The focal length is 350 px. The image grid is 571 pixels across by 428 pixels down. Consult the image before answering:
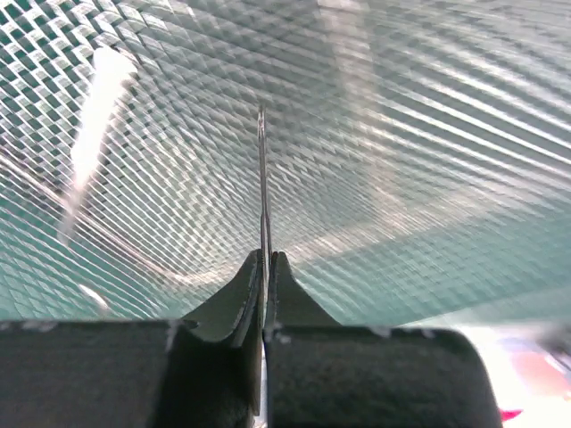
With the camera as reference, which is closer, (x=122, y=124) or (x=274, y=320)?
(x=274, y=320)

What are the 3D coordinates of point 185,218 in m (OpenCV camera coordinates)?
(-0.054, 0.000, 0.191)

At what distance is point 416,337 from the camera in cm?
3.2

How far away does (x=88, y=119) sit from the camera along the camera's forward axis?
0.14 m

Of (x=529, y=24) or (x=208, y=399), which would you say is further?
(x=529, y=24)

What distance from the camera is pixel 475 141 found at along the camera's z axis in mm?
160

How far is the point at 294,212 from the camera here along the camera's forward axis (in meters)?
0.19

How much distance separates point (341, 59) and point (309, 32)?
0.02 metres

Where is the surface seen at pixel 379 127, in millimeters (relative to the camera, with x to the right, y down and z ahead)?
(41, -39, 151)

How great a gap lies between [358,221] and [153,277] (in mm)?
142

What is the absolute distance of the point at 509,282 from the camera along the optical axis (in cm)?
27.9

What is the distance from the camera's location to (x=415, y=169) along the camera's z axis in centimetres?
17.2

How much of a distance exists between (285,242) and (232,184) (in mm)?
59

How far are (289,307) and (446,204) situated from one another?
0.14 m

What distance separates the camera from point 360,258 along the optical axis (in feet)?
0.77

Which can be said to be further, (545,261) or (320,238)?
(545,261)

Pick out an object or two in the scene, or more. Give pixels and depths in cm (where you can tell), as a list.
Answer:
- mesh floor (428, 135)
- instrument (262, 177): 16.9 cm

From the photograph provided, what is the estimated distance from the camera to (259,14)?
0.11 metres
